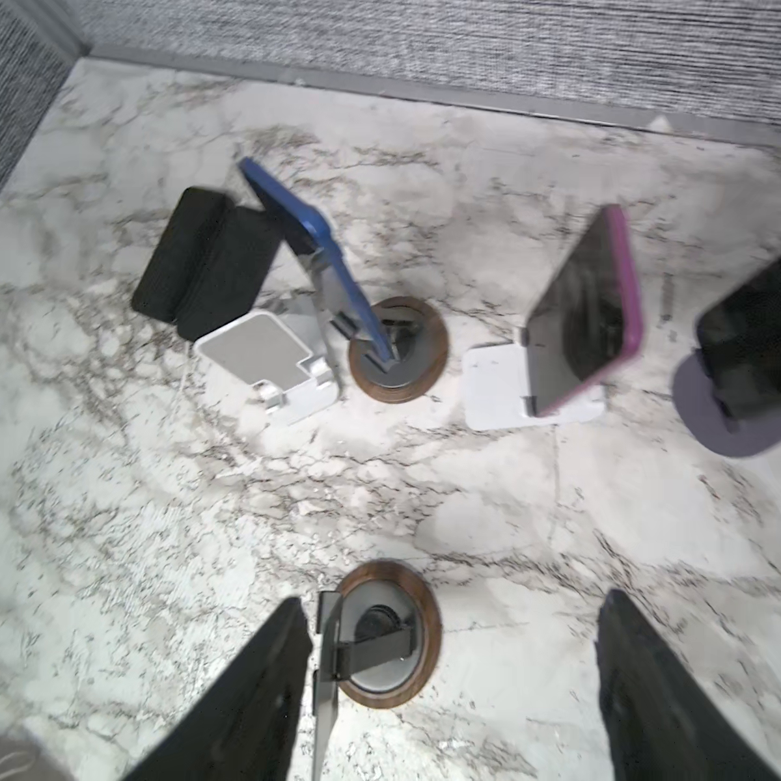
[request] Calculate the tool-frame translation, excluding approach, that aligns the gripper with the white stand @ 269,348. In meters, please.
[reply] left 0.127, down 0.052
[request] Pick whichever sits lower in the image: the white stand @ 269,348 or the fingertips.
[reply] the fingertips
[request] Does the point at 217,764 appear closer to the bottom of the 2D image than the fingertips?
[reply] yes
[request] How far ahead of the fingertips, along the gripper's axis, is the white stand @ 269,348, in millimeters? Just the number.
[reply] 257
